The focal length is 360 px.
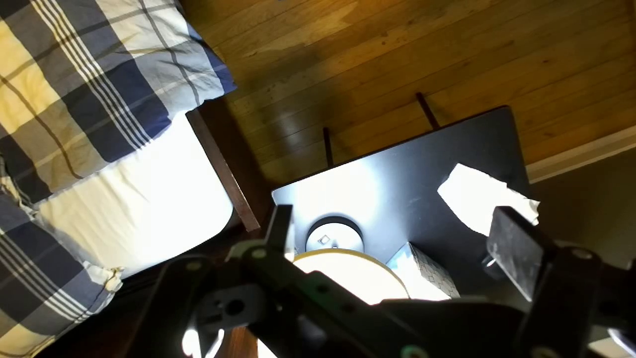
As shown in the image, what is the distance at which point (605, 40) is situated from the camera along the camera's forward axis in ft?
3.92

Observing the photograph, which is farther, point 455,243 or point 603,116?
point 603,116

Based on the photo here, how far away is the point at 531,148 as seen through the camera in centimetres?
133.7

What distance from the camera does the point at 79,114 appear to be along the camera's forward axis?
71.5 cm

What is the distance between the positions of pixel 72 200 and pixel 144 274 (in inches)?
10.16

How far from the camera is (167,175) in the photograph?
80.8cm

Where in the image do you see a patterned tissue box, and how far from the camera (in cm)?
[422,274], 65.7 cm

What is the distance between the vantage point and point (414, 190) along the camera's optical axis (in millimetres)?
722

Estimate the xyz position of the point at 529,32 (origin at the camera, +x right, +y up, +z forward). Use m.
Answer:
(0.689, 0.489, 1.203)

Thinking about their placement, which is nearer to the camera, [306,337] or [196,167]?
[306,337]

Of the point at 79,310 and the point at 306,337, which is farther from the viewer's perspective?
the point at 79,310

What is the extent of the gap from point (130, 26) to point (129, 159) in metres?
0.27

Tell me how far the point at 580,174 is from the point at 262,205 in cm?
112.5

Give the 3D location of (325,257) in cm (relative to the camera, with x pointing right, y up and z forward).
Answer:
(0.6, -10.6, 50.2)

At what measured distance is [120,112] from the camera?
726 millimetres

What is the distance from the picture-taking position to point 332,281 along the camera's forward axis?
9.6 centimetres

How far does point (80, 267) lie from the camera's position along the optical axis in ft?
2.71

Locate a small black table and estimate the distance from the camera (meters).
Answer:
(397, 199), 0.730 meters

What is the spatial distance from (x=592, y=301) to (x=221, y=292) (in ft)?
0.32
